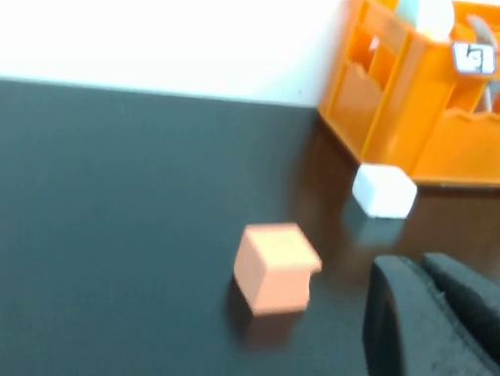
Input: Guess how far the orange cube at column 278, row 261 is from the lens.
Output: Roughly 0.348 m.
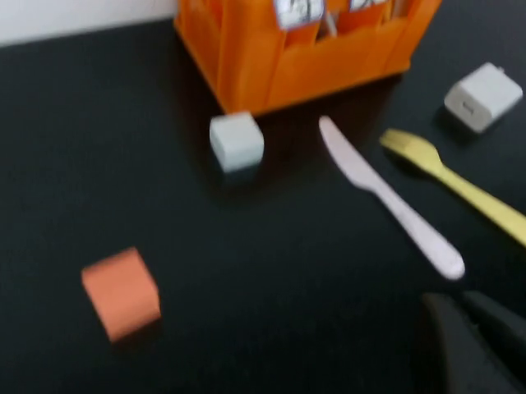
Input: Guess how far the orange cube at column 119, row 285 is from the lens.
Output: Roughly 0.320 m.
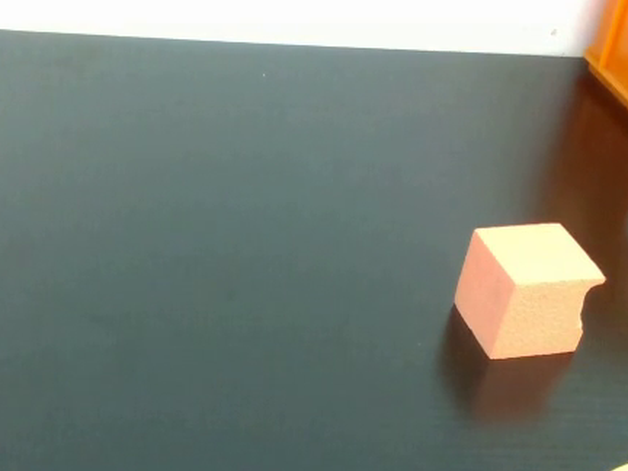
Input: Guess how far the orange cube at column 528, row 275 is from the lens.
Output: Roughly 0.324 m.
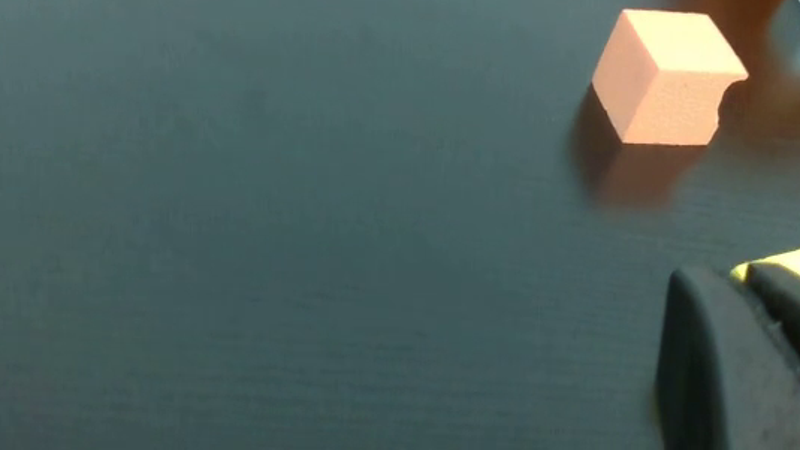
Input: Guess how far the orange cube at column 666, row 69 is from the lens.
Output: Roughly 0.323 m.
